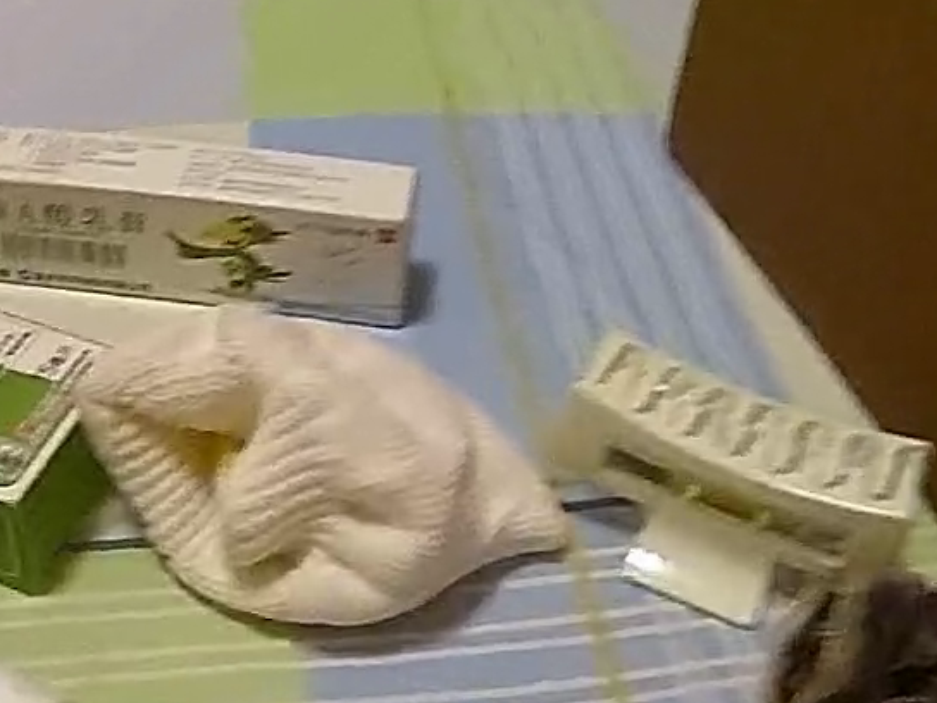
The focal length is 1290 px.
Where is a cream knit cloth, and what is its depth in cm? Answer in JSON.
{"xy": [317, 486], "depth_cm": 26.5}
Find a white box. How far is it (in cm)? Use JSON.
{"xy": [192, 223], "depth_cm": 33.5}
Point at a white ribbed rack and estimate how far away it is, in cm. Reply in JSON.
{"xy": [739, 469], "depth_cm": 27.8}
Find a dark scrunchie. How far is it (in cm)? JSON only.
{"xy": [912, 693], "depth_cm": 26.4}
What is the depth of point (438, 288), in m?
0.371
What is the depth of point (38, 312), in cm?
35.3
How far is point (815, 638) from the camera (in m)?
0.270
